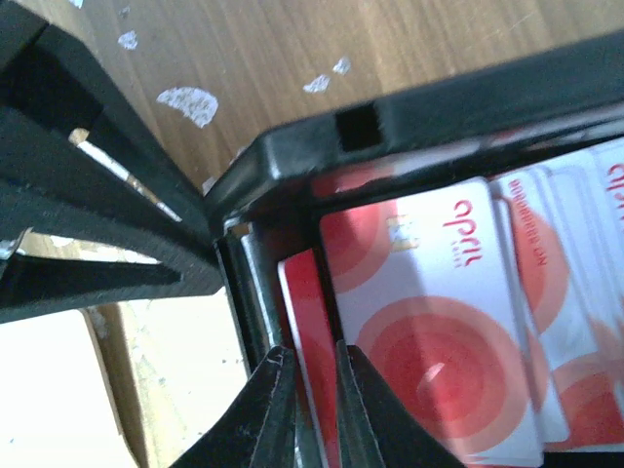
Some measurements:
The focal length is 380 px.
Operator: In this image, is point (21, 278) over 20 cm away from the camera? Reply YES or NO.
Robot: NO
